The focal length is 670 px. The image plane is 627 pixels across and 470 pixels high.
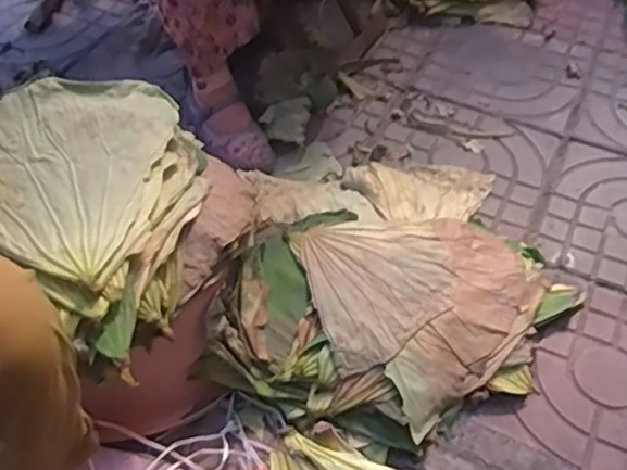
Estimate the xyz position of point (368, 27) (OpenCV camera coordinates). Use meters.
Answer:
(0.112, -0.421, 1.388)

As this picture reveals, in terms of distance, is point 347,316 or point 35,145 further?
point 347,316

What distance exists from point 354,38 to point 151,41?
0.406 metres

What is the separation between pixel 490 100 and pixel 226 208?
2.210 feet

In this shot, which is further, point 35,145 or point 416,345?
point 416,345

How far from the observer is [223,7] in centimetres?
103.4

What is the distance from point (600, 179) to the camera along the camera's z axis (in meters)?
1.159

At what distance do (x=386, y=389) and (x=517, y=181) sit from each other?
485 mm

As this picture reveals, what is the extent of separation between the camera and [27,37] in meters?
1.352

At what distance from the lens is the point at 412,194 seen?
3.462 ft

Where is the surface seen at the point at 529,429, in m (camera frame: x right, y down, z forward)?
(0.277, 0.250, 0.872)

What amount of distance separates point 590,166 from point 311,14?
0.644 metres

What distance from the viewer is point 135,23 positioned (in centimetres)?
139.6

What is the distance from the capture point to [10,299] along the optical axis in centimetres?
46.0

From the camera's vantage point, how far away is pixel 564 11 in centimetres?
147.5

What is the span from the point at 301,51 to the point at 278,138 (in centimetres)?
18.2

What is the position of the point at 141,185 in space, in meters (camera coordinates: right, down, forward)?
(-0.195, -0.057, 0.762)

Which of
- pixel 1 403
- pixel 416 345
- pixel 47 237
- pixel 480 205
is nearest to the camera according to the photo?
pixel 1 403

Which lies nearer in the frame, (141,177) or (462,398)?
(141,177)

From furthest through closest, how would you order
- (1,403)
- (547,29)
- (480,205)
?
(547,29) > (480,205) > (1,403)

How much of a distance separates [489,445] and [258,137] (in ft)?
1.962

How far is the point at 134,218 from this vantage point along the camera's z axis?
72.9 centimetres

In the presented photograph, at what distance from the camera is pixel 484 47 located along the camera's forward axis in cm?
138.5
